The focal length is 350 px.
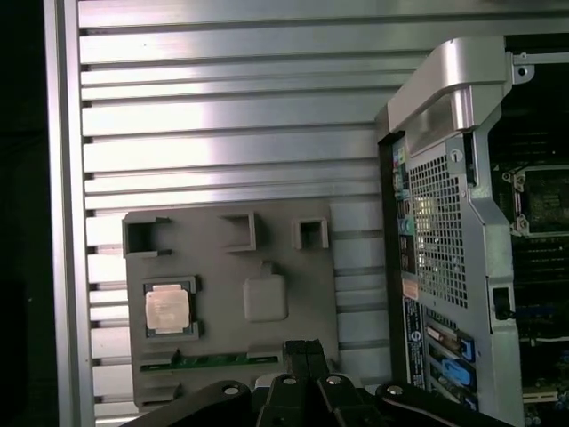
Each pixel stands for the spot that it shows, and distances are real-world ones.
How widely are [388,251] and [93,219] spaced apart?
1.043 feet

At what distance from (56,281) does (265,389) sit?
1.154 ft

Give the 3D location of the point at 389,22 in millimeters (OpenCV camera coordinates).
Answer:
(121, -219, 394)

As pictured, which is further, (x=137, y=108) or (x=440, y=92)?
(x=137, y=108)

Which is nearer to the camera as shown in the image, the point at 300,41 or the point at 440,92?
the point at 440,92

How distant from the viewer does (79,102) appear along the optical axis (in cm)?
38.3

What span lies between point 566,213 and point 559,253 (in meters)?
0.043

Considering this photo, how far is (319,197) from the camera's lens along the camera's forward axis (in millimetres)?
386

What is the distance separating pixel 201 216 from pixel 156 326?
0.121 meters

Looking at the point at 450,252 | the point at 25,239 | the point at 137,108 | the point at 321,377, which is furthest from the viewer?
the point at 25,239

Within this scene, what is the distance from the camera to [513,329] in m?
0.214

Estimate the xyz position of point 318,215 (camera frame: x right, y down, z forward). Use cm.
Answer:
(3.9, -0.2, 38.0)

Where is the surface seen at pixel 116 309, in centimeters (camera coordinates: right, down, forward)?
(-17.9, 9.9, 37.7)

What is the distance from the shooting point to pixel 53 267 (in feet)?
1.231

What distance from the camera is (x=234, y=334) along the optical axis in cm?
37.2

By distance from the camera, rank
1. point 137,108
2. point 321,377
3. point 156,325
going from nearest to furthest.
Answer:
point 321,377, point 156,325, point 137,108

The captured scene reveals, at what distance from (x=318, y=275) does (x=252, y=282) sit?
6.05 inches

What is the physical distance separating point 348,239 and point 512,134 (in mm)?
205

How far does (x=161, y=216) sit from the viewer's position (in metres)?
0.377

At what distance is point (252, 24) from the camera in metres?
0.391

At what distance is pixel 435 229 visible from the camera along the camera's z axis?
0.938 feet

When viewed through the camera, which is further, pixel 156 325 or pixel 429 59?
pixel 156 325

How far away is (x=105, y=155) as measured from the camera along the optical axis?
1.254 feet
